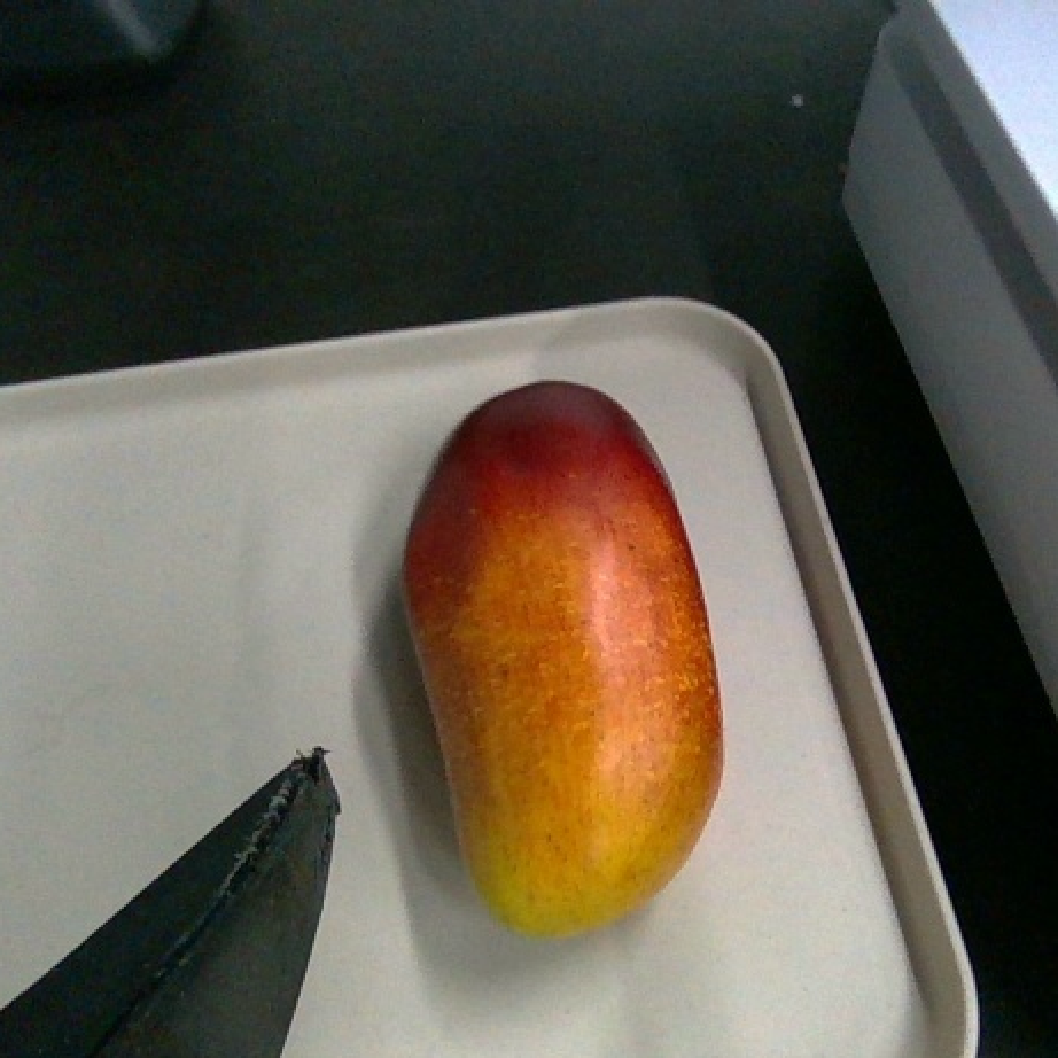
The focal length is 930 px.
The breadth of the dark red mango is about 5.5 cm.
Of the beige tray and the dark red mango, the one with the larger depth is the beige tray.
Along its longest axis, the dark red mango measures 10.7 cm.
